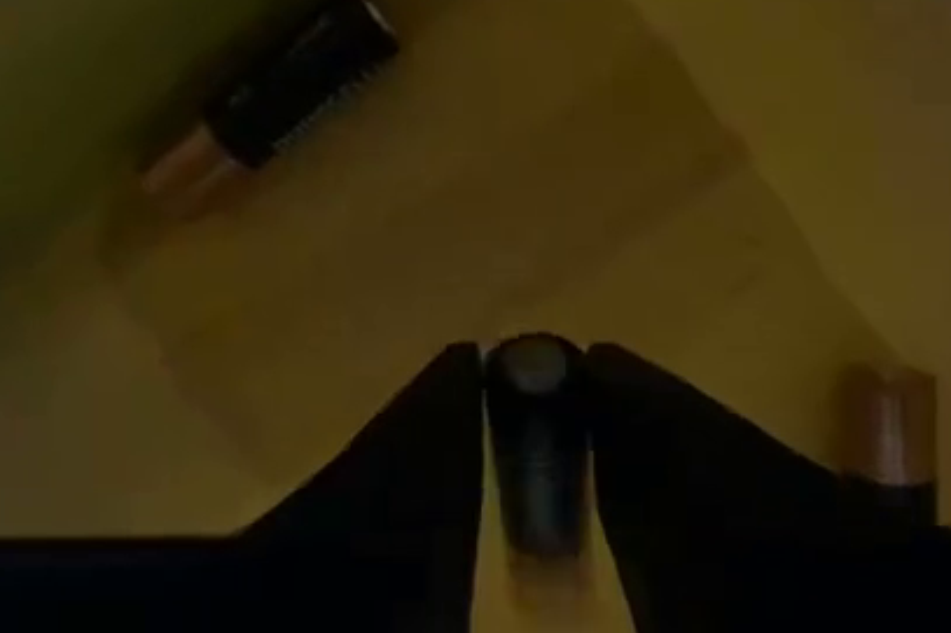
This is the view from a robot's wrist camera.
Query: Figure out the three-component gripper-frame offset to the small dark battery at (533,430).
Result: 0.1 centimeters to the left, 0.4 centimeters down and 0.9 centimeters back.
